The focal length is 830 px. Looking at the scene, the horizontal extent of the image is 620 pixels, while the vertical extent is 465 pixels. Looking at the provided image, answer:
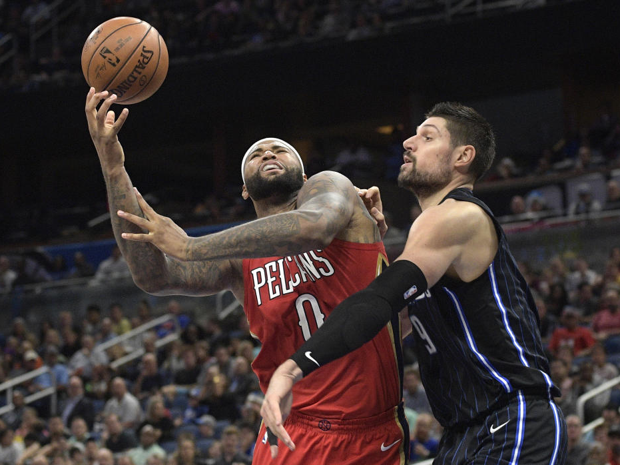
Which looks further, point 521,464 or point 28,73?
point 28,73

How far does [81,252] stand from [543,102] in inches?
444

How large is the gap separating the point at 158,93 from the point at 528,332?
16688mm

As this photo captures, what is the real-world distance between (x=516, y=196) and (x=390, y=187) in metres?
3.57

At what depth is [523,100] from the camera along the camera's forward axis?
19794 mm

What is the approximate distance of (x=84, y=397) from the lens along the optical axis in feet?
41.3

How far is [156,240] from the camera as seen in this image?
130 inches

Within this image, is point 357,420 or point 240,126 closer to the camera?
point 357,420

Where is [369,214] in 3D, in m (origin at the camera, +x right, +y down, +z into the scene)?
(0.28, -0.08, 3.94)

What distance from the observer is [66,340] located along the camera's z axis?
571 inches

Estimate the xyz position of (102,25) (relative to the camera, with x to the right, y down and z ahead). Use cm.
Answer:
(-111, -110, 444)

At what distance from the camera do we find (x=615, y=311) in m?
10.3

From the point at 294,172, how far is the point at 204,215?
47.5 feet

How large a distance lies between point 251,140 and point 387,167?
5588mm

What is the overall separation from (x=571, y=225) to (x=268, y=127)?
10876mm

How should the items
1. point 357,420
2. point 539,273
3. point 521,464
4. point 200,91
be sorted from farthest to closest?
1. point 200,91
2. point 539,273
3. point 357,420
4. point 521,464

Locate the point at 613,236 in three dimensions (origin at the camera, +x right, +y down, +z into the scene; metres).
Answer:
(4.68, 0.07, 12.80)

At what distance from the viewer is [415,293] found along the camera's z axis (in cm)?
287

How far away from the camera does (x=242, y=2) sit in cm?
1971

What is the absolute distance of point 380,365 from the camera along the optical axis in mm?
3739

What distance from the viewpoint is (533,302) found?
3.34m

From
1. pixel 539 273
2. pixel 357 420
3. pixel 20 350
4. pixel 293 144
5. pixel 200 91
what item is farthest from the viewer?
pixel 293 144
